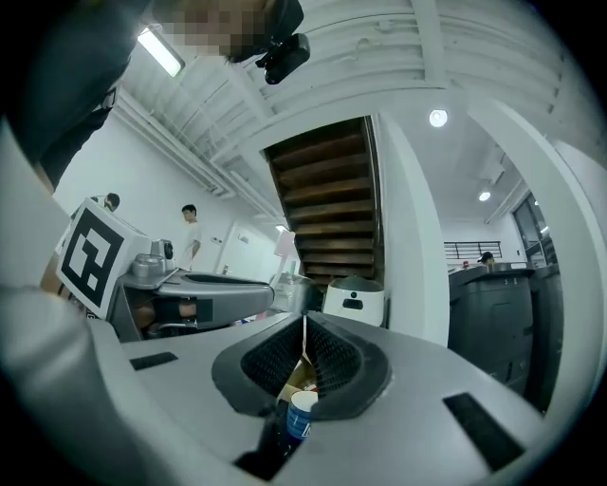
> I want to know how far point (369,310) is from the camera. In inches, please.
37.3
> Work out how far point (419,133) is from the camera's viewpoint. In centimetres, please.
104.3
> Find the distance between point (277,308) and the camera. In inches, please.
52.1
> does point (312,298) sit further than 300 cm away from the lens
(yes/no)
no
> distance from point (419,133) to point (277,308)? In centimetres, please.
232.3
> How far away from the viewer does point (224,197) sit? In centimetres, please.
221.4
